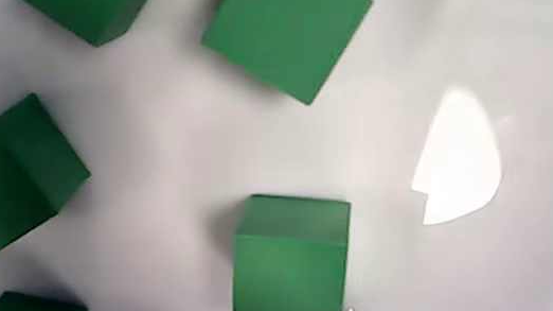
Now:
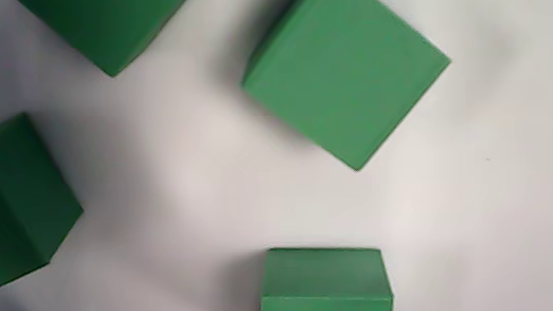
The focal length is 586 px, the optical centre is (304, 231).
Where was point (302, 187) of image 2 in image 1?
[271, 133]
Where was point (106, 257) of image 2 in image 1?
[111, 212]
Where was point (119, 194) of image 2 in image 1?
[117, 155]
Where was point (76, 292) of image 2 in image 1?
[88, 247]
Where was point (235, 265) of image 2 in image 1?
[222, 209]
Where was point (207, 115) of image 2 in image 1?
[183, 79]
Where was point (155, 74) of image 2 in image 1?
[137, 50]
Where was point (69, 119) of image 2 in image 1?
[70, 96]
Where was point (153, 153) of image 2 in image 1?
[142, 117]
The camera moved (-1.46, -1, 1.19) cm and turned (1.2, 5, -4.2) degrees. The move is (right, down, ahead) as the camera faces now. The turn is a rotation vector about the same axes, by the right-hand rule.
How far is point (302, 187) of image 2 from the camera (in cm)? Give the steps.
In image 1: (271, 133)
Lens distortion: small
With the camera's turn undone = (271, 133) rotated by (-1.2, -5, 4.2) degrees = (226, 141)
Shift in x = 226 - 302 = -76 px
Pixels from centre = 226 - 304 = -78 px
Depth = (focal length × move right - pixels from centre × move ahead) / shift = (586 × (-1.46) - (-78) × 1.19) / (-76) = (-855.56 - (-92.82)) / (-76) = -762.74 / (-76) = 10.0 cm
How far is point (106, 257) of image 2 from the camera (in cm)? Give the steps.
In image 1: (111, 212)
Lens distortion: too large to triangulate
Depth ≈ 10.5 cm
